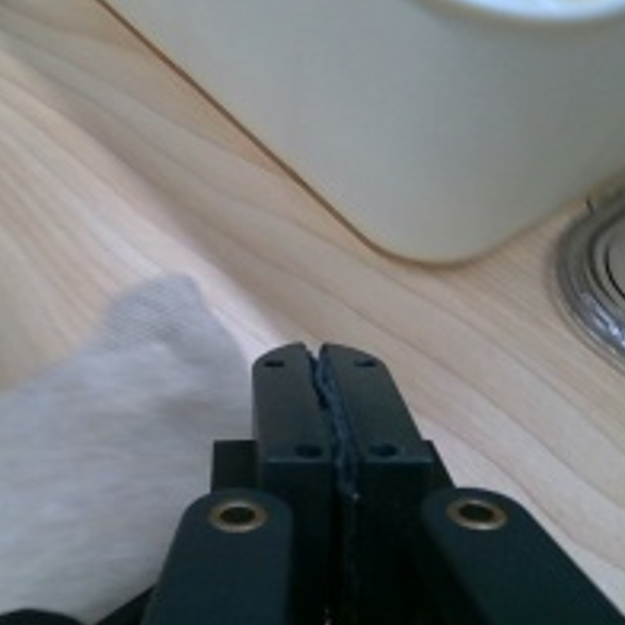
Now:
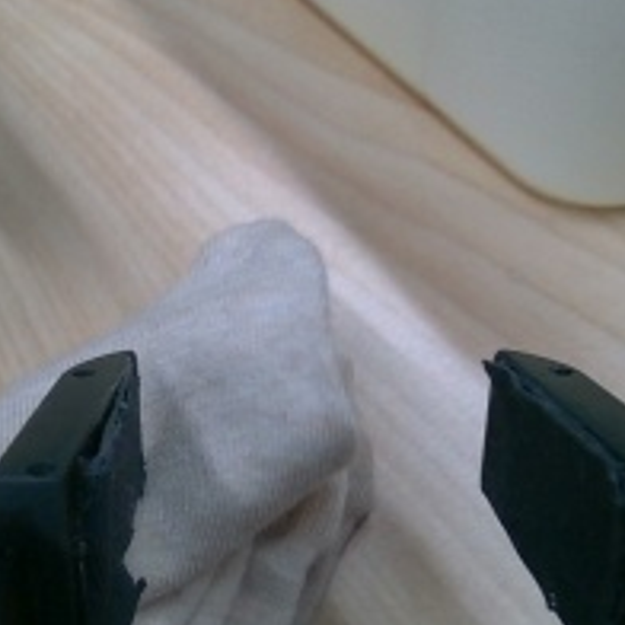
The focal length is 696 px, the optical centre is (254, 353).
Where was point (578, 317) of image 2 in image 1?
[413, 349]
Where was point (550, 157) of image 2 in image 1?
[389, 220]
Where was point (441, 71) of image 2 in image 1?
[305, 148]
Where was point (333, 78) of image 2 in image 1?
[217, 150]
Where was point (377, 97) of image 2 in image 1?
[254, 168]
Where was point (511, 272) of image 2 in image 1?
[360, 313]
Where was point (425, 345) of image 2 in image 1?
hidden
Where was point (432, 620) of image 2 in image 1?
hidden
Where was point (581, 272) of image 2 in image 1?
[416, 314]
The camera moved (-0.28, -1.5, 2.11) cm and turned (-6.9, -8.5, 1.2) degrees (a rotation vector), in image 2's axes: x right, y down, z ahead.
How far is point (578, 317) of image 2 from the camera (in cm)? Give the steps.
Same point in image 1: (413, 349)
Lens distortion: small
Without the rotation = (413, 349) rotated by (6.9, 8.5, -1.2) degrees = (527, 258)
Parallax in y = 258 - 317 = -59 px
Pixels from centre = 258 - 353 = -95 px
Depth = (focal length × move down - pixels from centre × move ahead) / parallax = (696 × (-1.5) - (-95) × 2.11) / (-59) = (-1044 - (-200.45)) / (-59) = -843.55 / (-59) = 14.3 cm
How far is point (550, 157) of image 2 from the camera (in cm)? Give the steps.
Same point in image 1: (389, 220)
Lens distortion: small
Without the rotation = (389, 220) rotated by (6.9, 8.5, -1.2) degrees = (503, 119)
Parallax in x = 503 - 550 = -47 px
Pixels from centre = 503 - 254 = 249 px
Depth = (focal length × move right - pixels from centre × move ahead) / parallax = (696 × (-0.28) - 249 × 2.11) / (-47) = (-194.88 - 525.39) / (-47) = -720.27 / (-47) = 15.3 cm
